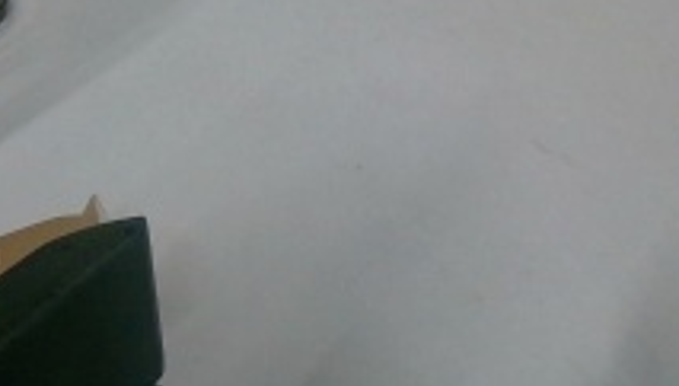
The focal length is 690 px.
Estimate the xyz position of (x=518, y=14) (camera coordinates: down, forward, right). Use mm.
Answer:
(-48, 182, 48)

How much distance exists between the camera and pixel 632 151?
152 mm

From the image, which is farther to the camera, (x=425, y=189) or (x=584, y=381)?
(x=425, y=189)

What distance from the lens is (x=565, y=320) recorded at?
128 mm

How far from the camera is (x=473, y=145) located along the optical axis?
0.506ft

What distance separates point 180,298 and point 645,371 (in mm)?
87

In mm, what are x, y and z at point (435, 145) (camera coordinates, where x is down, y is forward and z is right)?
(-11, 155, 22)

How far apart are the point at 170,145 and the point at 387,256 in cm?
5.5

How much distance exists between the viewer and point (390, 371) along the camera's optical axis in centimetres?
12.3

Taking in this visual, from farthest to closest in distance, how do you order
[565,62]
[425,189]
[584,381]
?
[565,62], [425,189], [584,381]

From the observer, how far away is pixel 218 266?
138 millimetres

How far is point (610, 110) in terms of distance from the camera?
160 millimetres

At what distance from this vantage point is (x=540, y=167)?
0.15 m

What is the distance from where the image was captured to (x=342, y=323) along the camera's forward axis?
12.9cm

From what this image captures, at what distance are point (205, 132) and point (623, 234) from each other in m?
0.09

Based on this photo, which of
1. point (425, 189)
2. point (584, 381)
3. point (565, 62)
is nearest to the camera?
point (584, 381)

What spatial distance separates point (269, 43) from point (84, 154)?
0.05 m

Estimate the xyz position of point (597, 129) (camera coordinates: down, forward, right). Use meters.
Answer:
(-0.015, 0.157, 0.061)

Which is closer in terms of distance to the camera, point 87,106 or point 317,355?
point 317,355

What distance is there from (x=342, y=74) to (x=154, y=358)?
97 mm

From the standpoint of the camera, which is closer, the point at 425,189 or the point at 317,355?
the point at 317,355

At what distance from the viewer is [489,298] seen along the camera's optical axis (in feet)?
0.43
